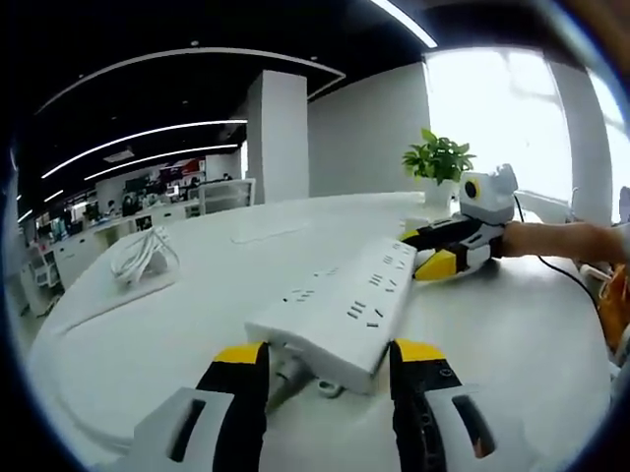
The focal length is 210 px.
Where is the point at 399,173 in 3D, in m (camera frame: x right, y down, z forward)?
(0.935, -0.951, 2.395)

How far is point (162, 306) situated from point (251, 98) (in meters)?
3.440

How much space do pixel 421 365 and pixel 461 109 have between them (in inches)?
105.40

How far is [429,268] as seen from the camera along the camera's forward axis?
195mm

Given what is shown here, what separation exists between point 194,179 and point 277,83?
3266 millimetres

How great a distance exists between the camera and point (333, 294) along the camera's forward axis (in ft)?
0.433

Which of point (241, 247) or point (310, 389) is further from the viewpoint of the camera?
point (241, 247)

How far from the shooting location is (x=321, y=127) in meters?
3.170

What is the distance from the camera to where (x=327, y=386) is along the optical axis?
4.09 inches

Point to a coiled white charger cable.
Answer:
[143, 256]

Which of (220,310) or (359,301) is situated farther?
(220,310)

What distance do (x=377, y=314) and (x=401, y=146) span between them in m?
2.683

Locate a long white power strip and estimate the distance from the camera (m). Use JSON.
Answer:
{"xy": [340, 300], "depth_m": 0.128}

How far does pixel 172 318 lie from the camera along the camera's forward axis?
157 millimetres

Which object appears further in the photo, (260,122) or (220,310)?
(260,122)

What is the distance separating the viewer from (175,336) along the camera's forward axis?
0.133 meters

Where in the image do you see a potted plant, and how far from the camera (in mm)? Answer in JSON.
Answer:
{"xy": [438, 162], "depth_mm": 782}

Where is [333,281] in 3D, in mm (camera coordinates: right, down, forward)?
(6, 23, 145)

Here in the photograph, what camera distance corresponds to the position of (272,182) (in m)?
2.649

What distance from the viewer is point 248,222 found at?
56.2 cm

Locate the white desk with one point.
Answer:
[149,334]
